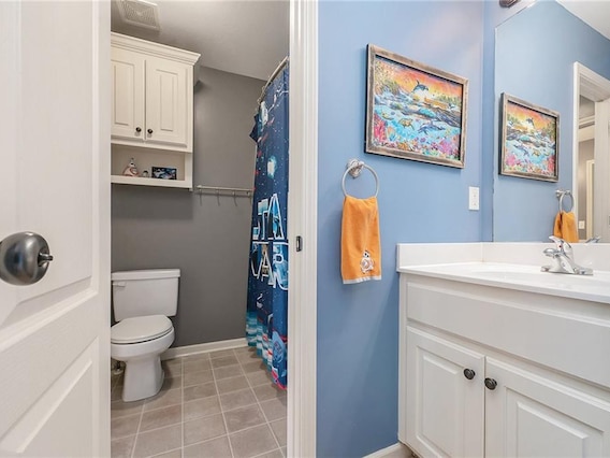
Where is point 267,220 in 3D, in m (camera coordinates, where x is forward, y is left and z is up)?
(1.82, 0.24, 0.05)

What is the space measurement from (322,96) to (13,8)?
2.93ft

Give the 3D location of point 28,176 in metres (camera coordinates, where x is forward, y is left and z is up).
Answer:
(0.36, 0.35, 0.07)

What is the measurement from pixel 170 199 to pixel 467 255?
6.98 ft

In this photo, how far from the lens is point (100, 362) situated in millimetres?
638

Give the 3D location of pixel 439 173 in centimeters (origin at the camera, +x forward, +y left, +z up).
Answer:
(134, -66, 27)

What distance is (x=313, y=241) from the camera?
3.46 feet

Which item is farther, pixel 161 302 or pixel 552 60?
pixel 161 302

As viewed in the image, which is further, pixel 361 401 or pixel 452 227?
pixel 452 227

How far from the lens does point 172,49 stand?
2.01 metres

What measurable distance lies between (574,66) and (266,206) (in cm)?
167

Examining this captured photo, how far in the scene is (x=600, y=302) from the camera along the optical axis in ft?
2.15

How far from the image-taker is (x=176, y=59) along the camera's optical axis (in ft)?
6.71

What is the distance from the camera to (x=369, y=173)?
1.17 m

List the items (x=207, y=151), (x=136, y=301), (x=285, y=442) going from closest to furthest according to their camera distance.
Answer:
(x=285, y=442) → (x=136, y=301) → (x=207, y=151)

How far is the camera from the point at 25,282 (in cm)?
28

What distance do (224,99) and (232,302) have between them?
70.3 inches

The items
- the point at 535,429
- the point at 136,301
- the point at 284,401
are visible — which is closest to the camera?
the point at 535,429

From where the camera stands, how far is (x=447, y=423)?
1012 mm

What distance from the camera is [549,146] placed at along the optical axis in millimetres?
1293

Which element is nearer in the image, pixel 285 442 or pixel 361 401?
pixel 361 401

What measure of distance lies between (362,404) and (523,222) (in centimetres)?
116

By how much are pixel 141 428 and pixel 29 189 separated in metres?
1.60
